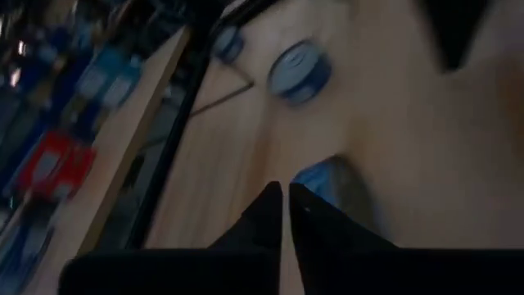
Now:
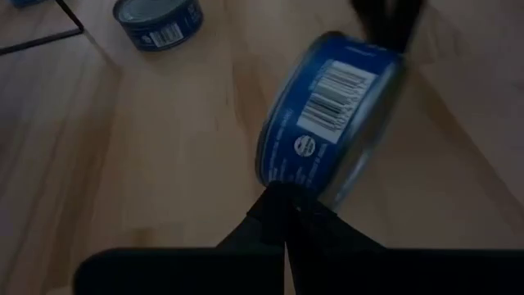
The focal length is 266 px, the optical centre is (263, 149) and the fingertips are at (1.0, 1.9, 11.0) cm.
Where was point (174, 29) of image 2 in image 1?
[308, 88]
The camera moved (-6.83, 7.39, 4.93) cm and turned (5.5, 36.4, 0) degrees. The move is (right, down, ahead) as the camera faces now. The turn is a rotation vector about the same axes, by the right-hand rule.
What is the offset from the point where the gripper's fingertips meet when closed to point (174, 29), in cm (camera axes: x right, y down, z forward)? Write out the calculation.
Same point in image 1: (308, 88)
Lens distortion: small
Corrected for the turn = (308, 88) rotated by (-5.5, -36.4, 0) degrees = (129, 110)
Parallax in y = 110 - 29 = 81 px
Pixels from centre = 110 - 149 = -39 px
Depth = (focal length * move down - pixels from centre * move ahead) / parallax = (266 * 7.39 - (-39) * 4.93) / 81 = (1965.74 - (-192.27)) / 81 = 2158.01 / 81 = 26.6 cm
Right of the camera ~ -9.0 cm
Down from the camera ~ -12.2 cm
From the fingertips = (right, down, depth) - fingertips = (-9.0, -12.2, 26.6) - (1.0, 1.9, 11.0) = (-10.0, -14.1, 15.6) cm
Would the fingertips close on that exact spot? no
